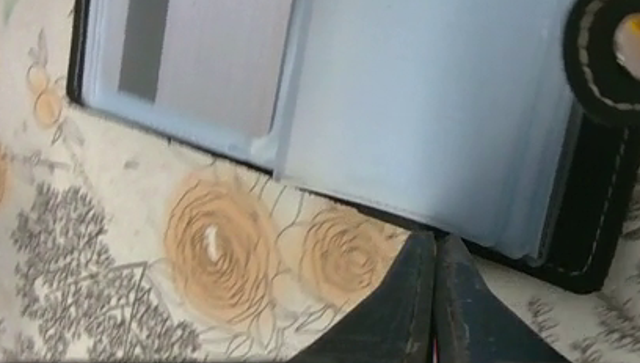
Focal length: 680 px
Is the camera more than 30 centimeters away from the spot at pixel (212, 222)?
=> Nope.
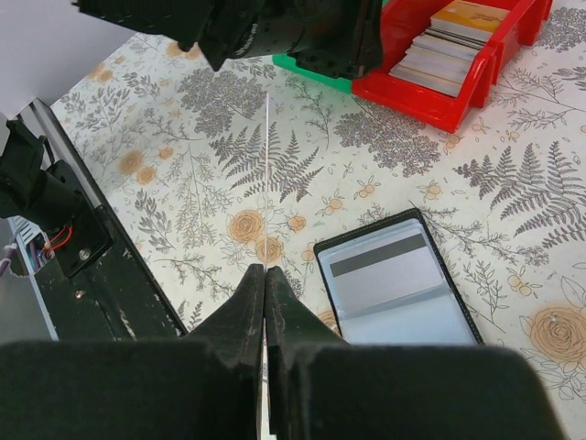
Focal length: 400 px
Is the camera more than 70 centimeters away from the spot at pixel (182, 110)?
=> Nope.
